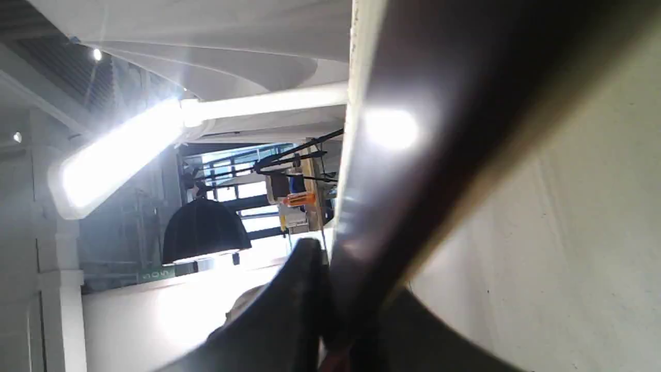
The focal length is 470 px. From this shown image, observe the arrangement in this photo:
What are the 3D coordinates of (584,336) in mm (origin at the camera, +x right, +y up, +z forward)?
(204, -144, 384)

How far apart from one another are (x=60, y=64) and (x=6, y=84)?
676 mm

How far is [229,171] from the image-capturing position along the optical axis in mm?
5036

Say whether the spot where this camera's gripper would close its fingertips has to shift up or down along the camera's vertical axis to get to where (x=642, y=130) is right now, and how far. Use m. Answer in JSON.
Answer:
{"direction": "up", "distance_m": 0.047}

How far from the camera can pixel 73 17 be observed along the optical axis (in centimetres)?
172.0

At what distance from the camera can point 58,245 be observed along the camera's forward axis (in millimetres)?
3987

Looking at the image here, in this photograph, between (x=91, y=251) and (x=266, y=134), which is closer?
(x=266, y=134)

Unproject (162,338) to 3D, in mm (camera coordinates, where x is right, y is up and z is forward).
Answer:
(-1519, -1579, 4170)

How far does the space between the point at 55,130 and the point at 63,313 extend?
1.664 meters

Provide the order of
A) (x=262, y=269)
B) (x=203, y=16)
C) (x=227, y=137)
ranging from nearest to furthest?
(x=203, y=16) < (x=227, y=137) < (x=262, y=269)

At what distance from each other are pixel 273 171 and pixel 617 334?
3.001 meters

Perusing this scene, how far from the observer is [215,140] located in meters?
3.114

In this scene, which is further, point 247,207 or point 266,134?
point 247,207

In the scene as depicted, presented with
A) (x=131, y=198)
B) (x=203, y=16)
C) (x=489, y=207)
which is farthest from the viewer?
(x=131, y=198)

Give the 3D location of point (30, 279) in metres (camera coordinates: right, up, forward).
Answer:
(-2.491, -0.980, 3.860)

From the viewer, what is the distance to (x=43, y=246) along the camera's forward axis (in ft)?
13.013

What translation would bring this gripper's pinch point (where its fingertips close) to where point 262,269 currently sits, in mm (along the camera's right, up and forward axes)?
(-691, -1035, 4401)

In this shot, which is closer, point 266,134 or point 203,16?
point 203,16

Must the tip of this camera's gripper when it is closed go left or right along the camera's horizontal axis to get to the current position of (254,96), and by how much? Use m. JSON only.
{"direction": "left", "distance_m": 0.089}

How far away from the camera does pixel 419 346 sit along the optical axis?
68 mm

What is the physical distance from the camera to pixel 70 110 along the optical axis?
4364mm

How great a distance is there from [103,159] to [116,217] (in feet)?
17.633

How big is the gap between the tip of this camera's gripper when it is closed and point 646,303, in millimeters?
285

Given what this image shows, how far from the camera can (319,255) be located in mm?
103

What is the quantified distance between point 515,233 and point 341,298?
0.434 meters

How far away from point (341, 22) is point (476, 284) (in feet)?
5.275

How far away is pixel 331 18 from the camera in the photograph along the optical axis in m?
1.979
